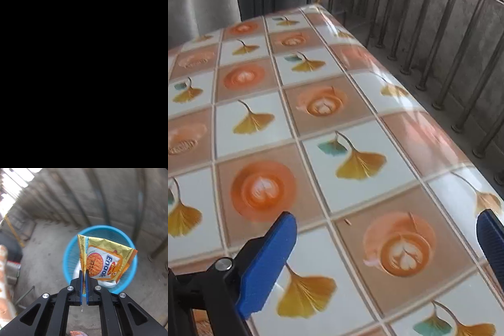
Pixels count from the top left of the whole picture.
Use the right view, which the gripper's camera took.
| d(the point at [411, 20], the leaf-and-coffee-cup patterned cloth at pixel [258, 150]) | 1163 mm. |
| the point at [460, 126] depth estimate | 942 mm. |
| straight-line distance the point at [323, 68] to the point at [181, 202] | 263 mm. |
| camera range to the point at [181, 202] | 210 mm. |
| camera range to the point at [411, 245] | 197 mm. |
| the point at [411, 245] / the point at [442, 321] distance | 73 mm. |
| 3D distance between the point at [460, 126] and the point at [457, 98] | 143 mm. |
